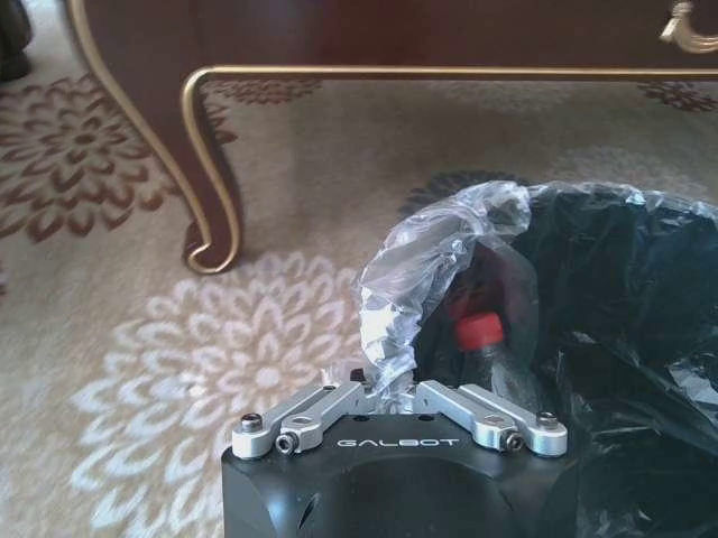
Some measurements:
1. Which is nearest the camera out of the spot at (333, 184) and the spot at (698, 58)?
spot at (698, 58)
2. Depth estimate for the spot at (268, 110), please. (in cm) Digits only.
102.2
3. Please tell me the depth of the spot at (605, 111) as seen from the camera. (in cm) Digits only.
113.5
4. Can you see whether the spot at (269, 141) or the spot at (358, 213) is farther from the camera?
spot at (269, 141)
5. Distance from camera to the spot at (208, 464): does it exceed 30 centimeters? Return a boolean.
True
